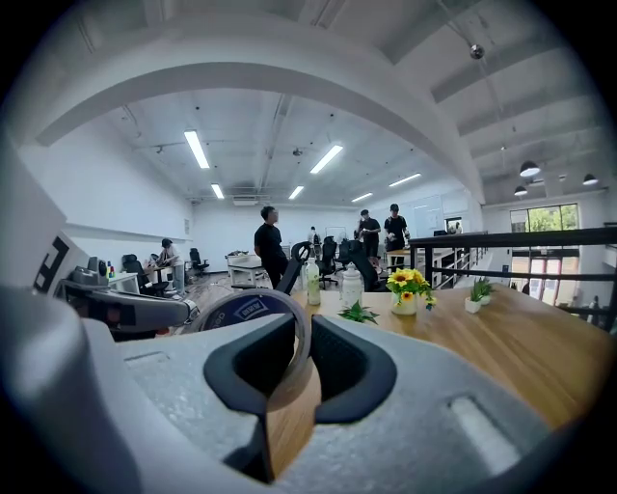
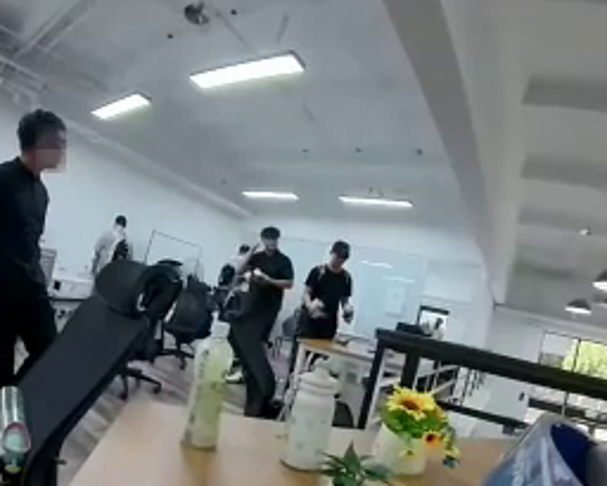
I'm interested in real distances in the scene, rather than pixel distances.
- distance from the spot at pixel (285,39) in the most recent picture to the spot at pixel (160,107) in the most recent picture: 260 cm.
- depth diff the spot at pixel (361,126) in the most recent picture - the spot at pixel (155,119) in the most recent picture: -98 cm.
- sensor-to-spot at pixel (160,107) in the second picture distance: 537 cm.
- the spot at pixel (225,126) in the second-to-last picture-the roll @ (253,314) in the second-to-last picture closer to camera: The roll @ (253,314) in the second-to-last picture.
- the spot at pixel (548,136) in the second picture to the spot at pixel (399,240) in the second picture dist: 295 cm.
